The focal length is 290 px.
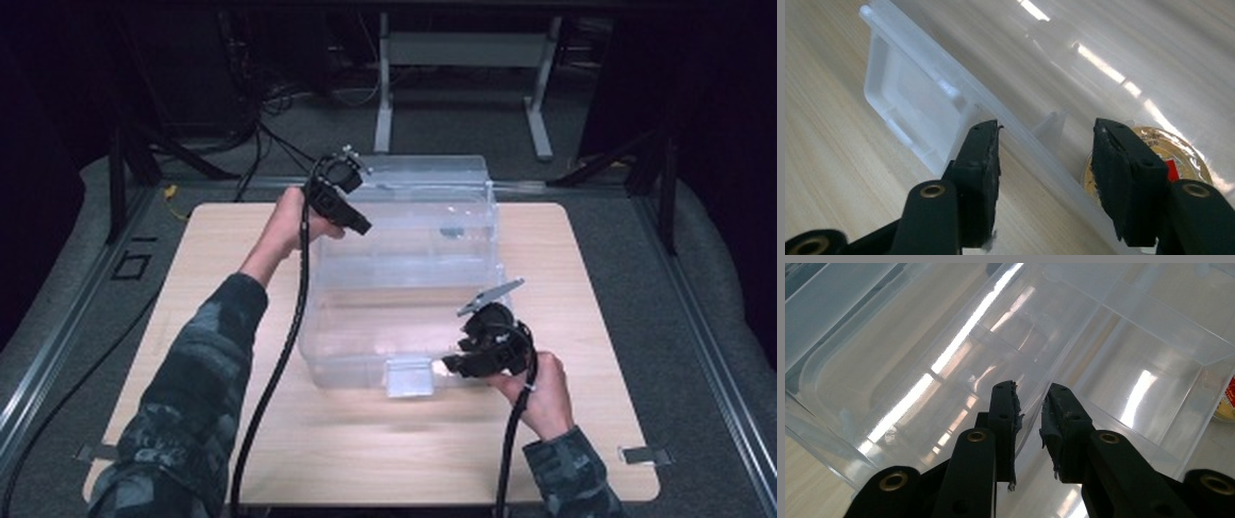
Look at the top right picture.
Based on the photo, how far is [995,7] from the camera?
235mm

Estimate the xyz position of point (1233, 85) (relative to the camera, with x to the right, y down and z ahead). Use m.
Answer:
(0.154, -0.029, 0.193)

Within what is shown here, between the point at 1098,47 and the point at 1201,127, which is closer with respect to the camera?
the point at 1201,127

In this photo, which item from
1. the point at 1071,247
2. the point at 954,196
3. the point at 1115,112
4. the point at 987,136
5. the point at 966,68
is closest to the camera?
the point at 954,196

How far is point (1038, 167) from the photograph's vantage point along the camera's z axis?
19.5cm

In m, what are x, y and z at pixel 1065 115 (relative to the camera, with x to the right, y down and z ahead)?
(0.039, -0.008, 0.202)

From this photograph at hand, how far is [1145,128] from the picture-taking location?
0.577 ft

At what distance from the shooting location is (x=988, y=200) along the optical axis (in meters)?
0.078

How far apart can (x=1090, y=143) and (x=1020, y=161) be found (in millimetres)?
48

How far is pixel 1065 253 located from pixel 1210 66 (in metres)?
0.164

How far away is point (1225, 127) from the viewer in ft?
0.612

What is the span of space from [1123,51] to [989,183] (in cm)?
17.2

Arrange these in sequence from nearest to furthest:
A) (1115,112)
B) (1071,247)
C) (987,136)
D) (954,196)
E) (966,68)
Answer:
1. (954,196)
2. (987,136)
3. (1071,247)
4. (1115,112)
5. (966,68)

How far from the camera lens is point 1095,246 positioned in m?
0.177

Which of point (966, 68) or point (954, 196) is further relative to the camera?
point (966, 68)

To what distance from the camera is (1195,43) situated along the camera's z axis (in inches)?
8.09

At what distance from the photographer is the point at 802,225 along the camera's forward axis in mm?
203

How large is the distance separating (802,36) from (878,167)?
0.456ft

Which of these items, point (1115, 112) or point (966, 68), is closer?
point (1115, 112)

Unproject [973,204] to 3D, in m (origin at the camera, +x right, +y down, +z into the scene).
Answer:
(-0.009, 0.020, 0.076)

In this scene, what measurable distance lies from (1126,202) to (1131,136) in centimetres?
2.2

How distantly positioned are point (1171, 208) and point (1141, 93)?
0.150 metres

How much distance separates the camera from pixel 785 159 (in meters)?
0.219
